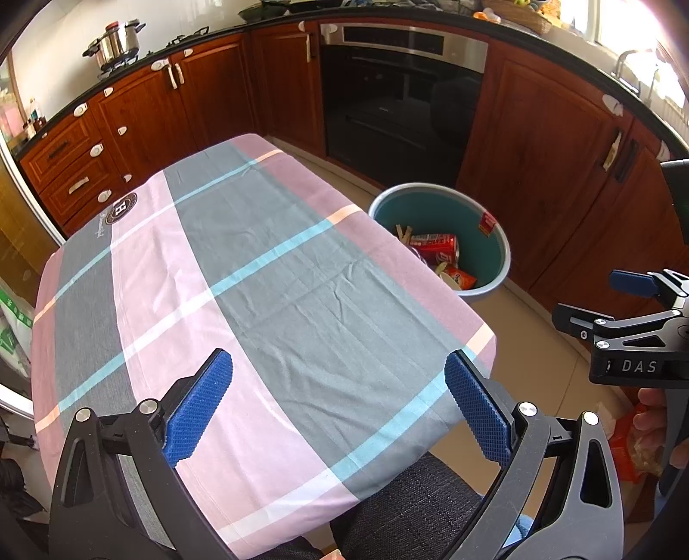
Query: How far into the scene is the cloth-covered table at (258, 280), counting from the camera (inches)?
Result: 10.4 in.
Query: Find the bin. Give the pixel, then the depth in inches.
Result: (495, 245), 15.0 in
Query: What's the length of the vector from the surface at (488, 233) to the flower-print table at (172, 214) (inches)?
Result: Not in view.
